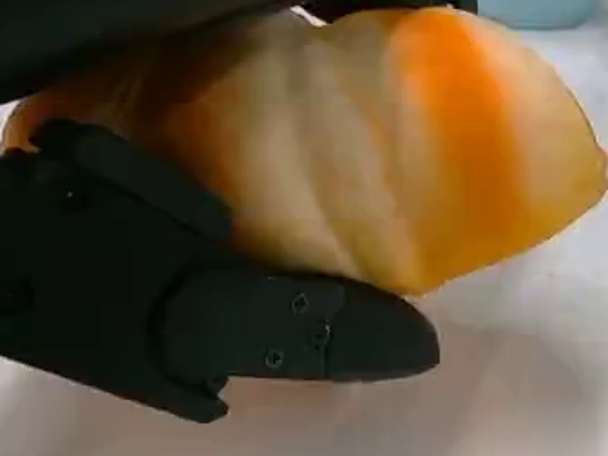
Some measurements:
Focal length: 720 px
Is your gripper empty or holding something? Holding something
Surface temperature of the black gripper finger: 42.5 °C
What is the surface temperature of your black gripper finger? The surface temperature of the black gripper finger is 42.5 °C.
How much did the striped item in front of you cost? Can't tell from the photo
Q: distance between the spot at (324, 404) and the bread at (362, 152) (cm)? 6.4 cm
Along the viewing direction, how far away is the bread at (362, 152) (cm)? 10.9 cm
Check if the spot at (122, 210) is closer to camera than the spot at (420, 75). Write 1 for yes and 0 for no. 1
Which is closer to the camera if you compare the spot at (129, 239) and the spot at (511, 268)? The spot at (129, 239)
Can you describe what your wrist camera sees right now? Black gripper fingers with small screws are around a large, bread-like item with orange and cream stripes. Below and behind it is a pale, blurry surface. A bit of something light blue-green shows in the top right corner.
